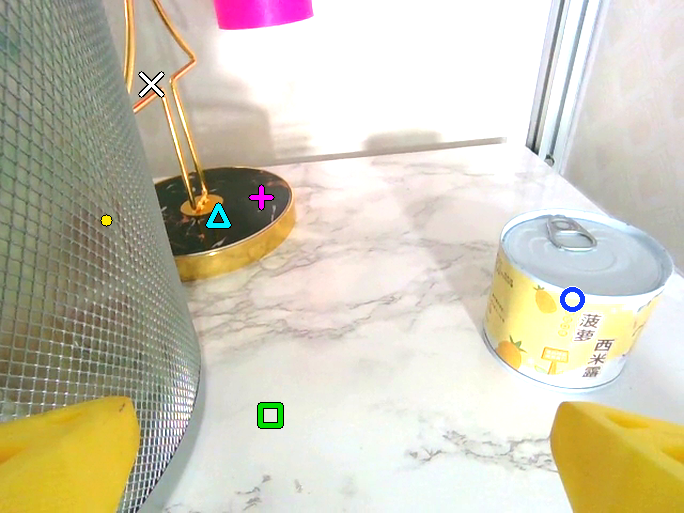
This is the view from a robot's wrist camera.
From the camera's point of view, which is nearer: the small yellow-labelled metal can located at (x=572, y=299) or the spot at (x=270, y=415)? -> The small yellow-labelled metal can located at (x=572, y=299).
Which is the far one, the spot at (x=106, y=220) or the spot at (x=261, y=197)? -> The spot at (x=261, y=197).
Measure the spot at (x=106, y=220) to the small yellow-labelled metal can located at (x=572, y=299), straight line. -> About 7.2 inches.
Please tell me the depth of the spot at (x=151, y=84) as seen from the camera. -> About 16.9 inches.
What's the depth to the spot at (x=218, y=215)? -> About 13.5 inches.
